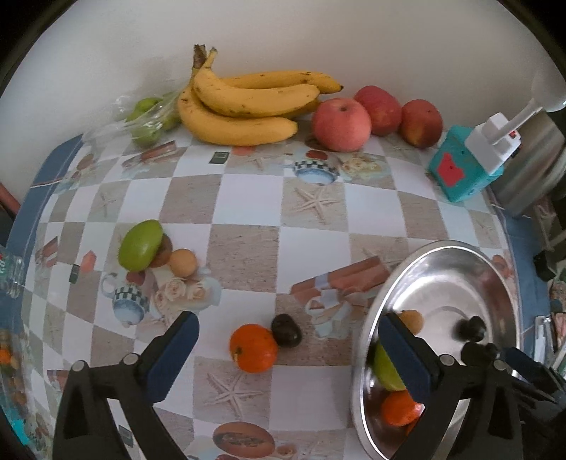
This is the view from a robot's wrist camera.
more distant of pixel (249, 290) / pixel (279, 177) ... pixel (279, 177)
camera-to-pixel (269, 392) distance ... 147mm
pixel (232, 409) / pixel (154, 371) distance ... 117mm
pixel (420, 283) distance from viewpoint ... 180mm
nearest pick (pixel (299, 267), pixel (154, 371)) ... pixel (154, 371)
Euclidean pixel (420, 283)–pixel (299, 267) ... 119mm
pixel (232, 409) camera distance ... 139mm
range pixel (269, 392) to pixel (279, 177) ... 204mm
